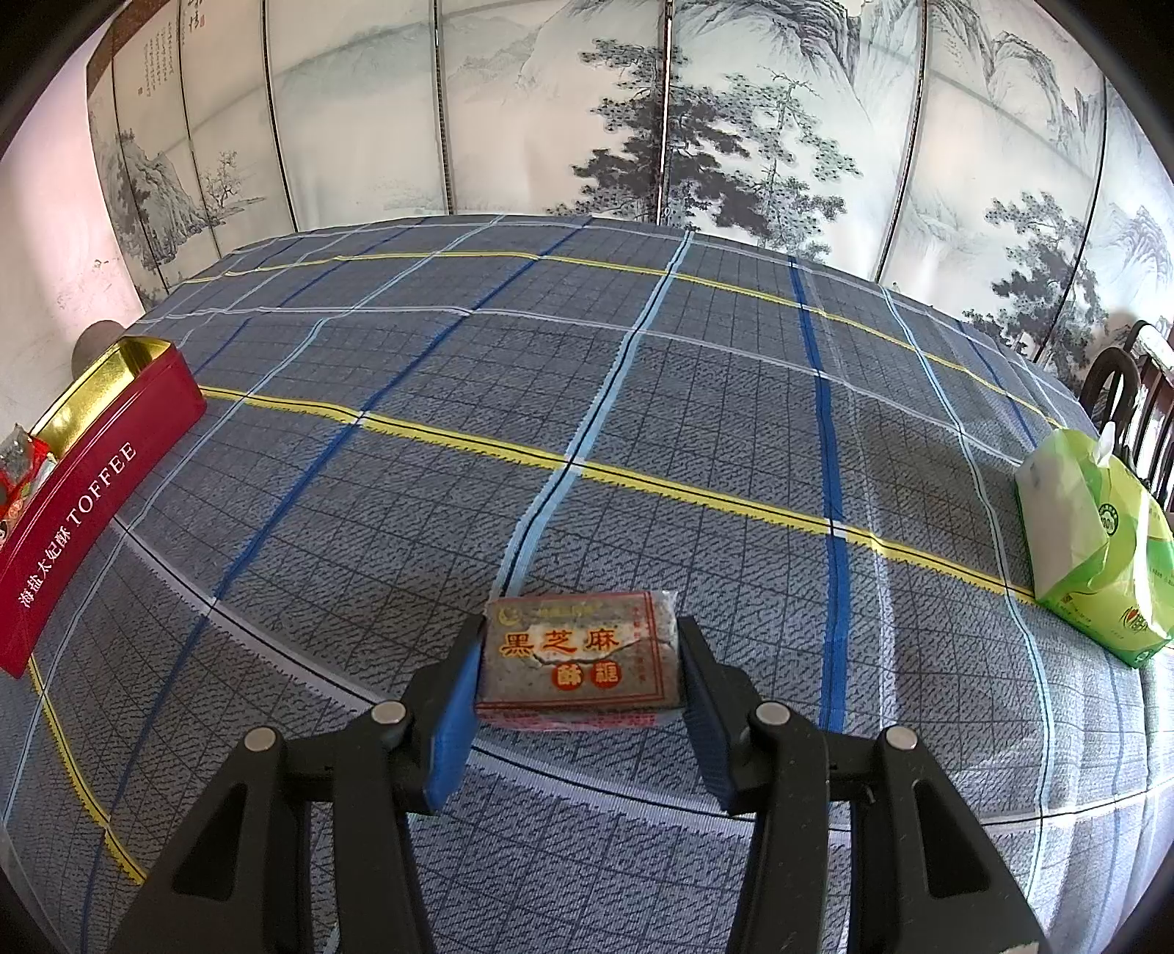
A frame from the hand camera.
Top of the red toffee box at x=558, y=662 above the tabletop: 0.023 metres
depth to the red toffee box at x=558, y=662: 0.100 metres
